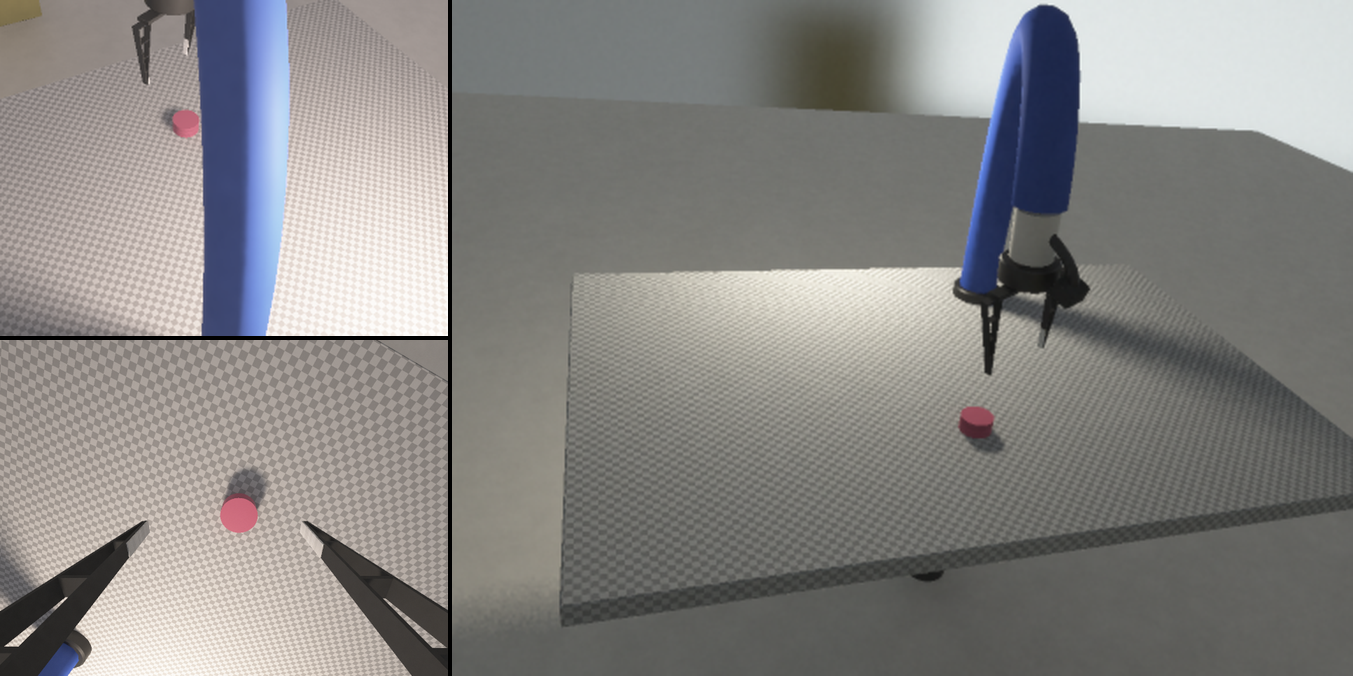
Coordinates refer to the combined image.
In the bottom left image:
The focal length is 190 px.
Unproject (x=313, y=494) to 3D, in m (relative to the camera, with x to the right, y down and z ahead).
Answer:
(0.116, -0.017, 0.245)

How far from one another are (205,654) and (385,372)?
1.629 ft

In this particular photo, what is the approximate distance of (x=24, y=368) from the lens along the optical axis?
0.725 ft

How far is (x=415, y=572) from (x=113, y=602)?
482 millimetres

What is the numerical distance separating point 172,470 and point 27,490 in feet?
0.721

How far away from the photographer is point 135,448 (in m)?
0.242

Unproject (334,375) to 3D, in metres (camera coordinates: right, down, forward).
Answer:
(0.117, -0.141, 0.200)

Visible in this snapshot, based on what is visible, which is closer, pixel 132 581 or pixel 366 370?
pixel 366 370

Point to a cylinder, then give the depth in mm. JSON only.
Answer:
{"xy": [238, 512], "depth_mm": 237}

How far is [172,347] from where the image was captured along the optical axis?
203mm

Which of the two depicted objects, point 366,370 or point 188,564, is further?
point 188,564

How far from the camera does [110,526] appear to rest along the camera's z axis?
0.931ft

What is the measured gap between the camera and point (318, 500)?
24.6cm

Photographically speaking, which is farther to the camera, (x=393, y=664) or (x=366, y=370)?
(x=393, y=664)

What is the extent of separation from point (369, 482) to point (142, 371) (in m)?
0.299

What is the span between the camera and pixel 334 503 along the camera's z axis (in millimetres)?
246

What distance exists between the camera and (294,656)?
1.137 feet

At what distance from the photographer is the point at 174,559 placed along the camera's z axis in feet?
0.967
